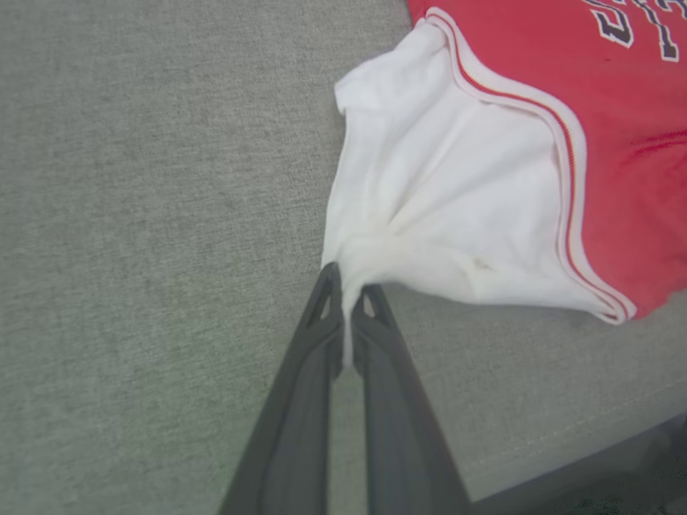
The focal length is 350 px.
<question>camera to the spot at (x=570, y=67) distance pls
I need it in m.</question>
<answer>Roughly 0.16 m</answer>
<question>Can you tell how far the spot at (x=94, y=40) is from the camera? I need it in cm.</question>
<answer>Roughly 16 cm</answer>
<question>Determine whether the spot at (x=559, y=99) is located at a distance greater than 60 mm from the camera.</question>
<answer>Yes</answer>
